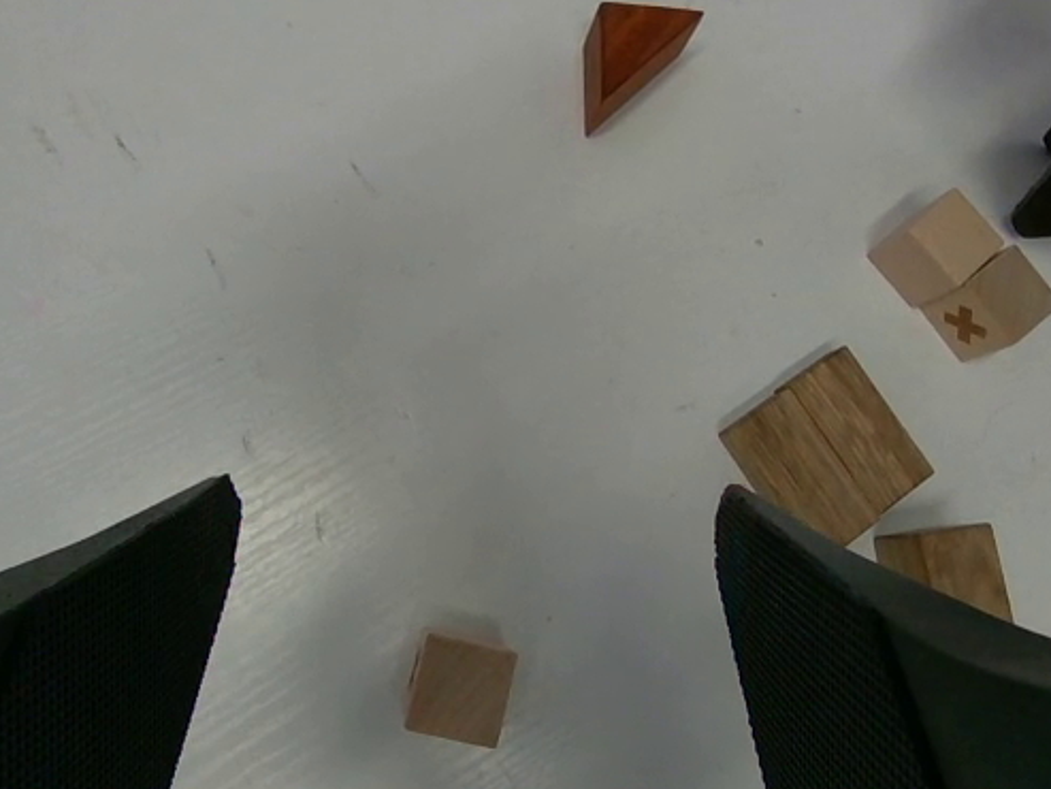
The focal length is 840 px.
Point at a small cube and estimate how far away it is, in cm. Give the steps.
Position in the image: (930, 254)
Endpoints: (912, 219), (963, 283)
Span in the image = √((963 − 912)² + (283 − 219)²) = 82 px
Real span ≈ 3.1 cm
Depth = focal length × real span / span in the image = 840 × 3.1 / 82 = 31.8 cm
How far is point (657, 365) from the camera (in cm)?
32.3
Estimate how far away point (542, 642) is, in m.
0.296
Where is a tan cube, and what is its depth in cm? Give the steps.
Position in the image: (1007, 297)
Endpoints: (971, 278), (1015, 341)
Span in the image = √((1015 − 971)² + (341 − 278)²) = 77 px
Real span ≈ 2.9 cm
Depth = focal length × real span / span in the image = 840 × 2.9 / 77 = 31.6 cm
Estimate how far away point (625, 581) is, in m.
0.305
